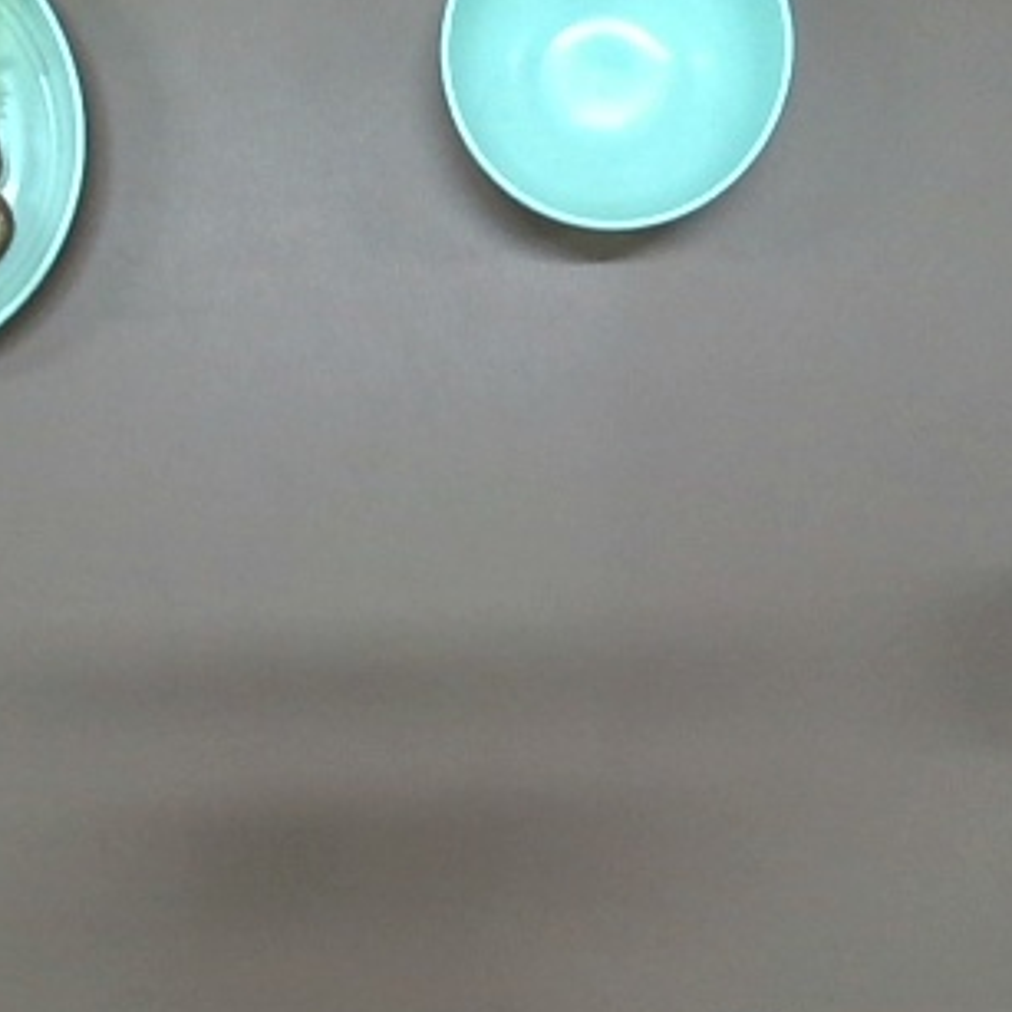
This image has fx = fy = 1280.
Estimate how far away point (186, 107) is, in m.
0.538
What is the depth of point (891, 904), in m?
0.589
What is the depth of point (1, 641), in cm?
56.8
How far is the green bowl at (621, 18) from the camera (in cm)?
49.1
